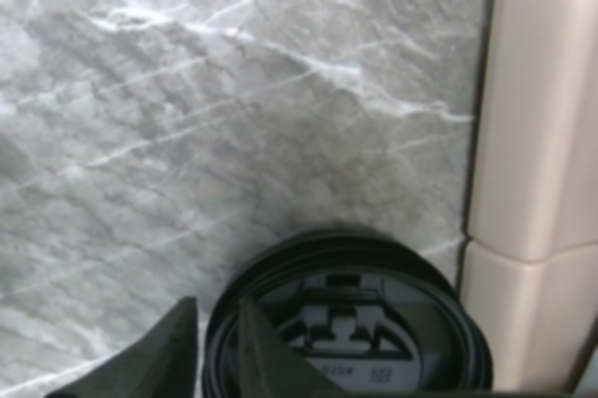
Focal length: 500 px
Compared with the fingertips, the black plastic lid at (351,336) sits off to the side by 4.4 cm right.
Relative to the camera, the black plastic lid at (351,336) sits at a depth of 16.6 cm.
